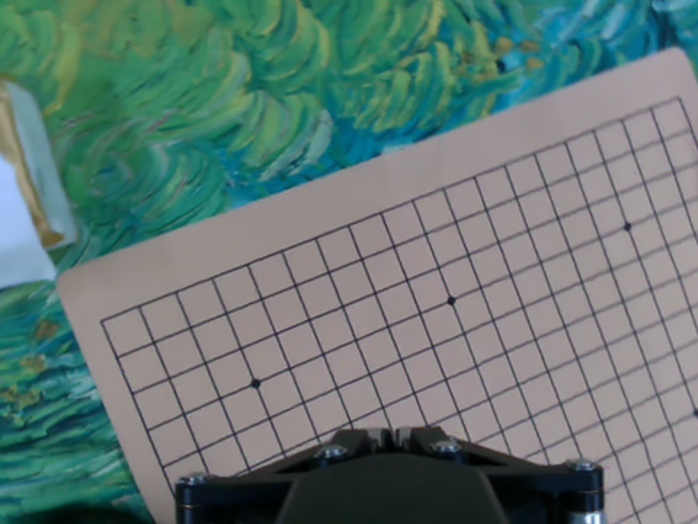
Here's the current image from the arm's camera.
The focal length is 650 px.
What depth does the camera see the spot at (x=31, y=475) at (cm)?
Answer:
40 cm.
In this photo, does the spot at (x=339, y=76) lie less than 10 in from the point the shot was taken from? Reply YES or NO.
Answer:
NO
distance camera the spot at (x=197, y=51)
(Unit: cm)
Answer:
Roughly 42 cm from the viewpoint.
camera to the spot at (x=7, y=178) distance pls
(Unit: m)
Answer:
About 0.34 m from the camera.
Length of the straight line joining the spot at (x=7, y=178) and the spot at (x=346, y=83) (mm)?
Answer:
Best guess: 202 mm.
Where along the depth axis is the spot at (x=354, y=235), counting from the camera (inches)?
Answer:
Estimated at 17 in.
